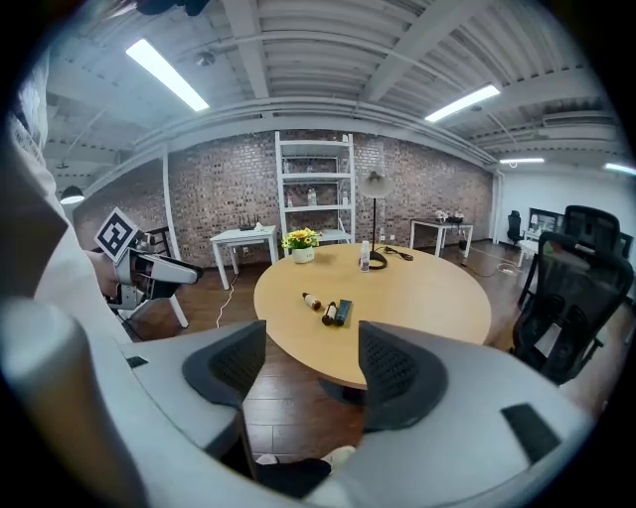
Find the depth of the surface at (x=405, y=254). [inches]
About 31.5 inches.
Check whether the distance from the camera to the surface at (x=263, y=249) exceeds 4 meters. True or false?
False
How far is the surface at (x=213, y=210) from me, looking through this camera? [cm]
The surface at (x=213, y=210) sits about 233.6 centimeters away.
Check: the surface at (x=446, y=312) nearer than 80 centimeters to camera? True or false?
True
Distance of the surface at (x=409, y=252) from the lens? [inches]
34.9 inches, roughly.
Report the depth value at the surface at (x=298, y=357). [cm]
I'd estimate 28.6 centimeters.
